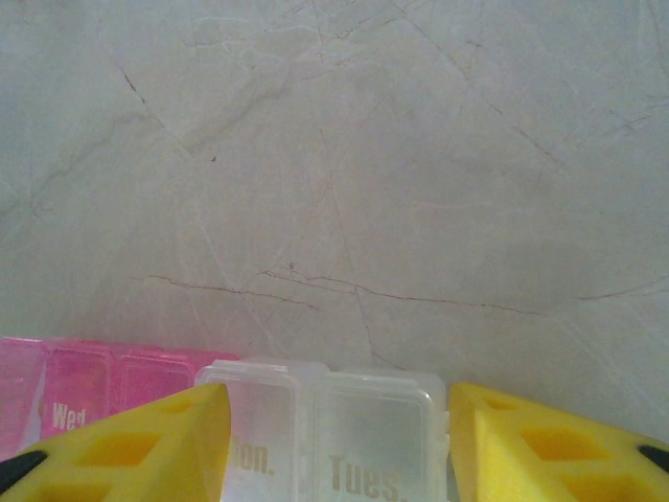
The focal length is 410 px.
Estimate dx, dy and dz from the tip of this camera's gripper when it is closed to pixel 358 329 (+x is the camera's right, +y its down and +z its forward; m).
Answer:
(0.006, -0.015, 0.016)

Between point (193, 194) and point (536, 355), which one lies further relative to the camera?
point (193, 194)

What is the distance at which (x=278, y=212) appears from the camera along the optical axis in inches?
4.80

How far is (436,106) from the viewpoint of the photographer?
106mm

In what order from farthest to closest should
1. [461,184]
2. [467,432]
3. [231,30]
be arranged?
[231,30] → [461,184] → [467,432]

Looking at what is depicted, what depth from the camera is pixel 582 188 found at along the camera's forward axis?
0.091 m

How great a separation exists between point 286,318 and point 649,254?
0.088 metres

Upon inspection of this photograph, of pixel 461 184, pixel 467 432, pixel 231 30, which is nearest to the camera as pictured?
pixel 467 432

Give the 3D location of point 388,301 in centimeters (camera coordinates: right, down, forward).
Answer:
(1.5, 1.3, 10.7)

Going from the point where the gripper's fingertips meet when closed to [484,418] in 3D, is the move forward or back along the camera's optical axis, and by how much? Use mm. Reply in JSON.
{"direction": "back", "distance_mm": 21}

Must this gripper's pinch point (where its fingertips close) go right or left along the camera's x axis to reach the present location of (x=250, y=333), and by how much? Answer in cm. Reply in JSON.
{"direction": "left", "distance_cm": 2.5}

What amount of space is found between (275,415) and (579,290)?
74mm

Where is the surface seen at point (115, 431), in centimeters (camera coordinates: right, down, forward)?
(-3.7, 3.1, 7.0)

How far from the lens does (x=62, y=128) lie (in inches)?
6.55

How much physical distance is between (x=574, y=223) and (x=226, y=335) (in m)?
0.098

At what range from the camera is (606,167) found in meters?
0.090

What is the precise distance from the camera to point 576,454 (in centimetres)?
6.8

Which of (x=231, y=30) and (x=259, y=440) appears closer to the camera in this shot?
(x=259, y=440)

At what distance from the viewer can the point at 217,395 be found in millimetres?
84

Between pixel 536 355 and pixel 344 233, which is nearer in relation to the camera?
pixel 536 355

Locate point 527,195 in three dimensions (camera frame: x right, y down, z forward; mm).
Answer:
(46, -13, 96)

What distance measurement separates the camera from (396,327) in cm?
10.5

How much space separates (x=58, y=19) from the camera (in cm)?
17.4

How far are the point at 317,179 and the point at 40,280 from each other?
0.413 feet

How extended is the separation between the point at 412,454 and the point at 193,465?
0.155 feet

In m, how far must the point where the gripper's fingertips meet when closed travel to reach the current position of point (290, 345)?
0.028

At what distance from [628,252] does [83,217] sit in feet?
0.570
